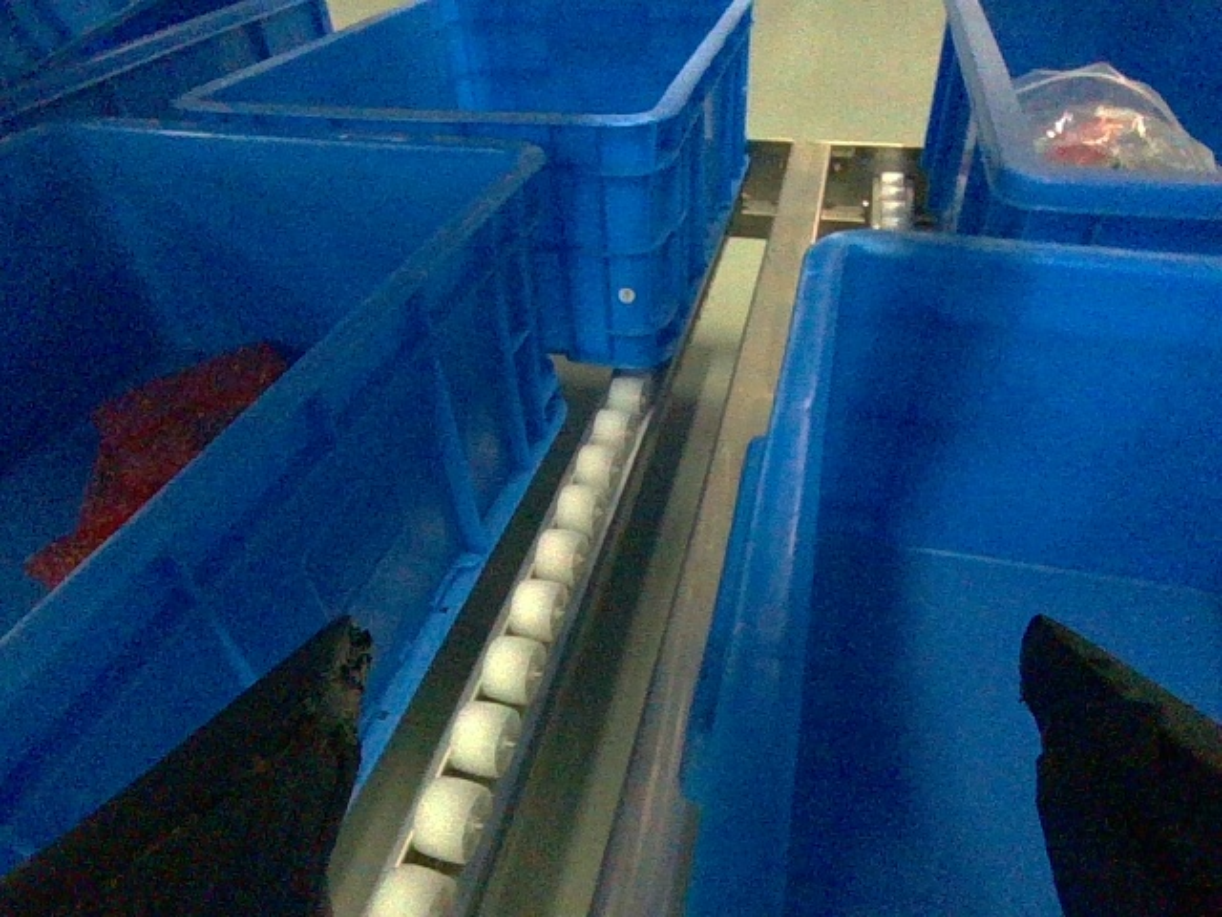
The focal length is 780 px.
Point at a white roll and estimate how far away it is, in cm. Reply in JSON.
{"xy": [455, 807], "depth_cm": 31.9}
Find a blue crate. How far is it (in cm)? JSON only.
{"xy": [990, 449], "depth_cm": 34.0}
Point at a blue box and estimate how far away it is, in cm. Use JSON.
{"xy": [531, 85], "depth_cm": 84.4}
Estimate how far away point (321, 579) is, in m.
0.278
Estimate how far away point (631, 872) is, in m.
0.284
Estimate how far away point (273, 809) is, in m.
0.076
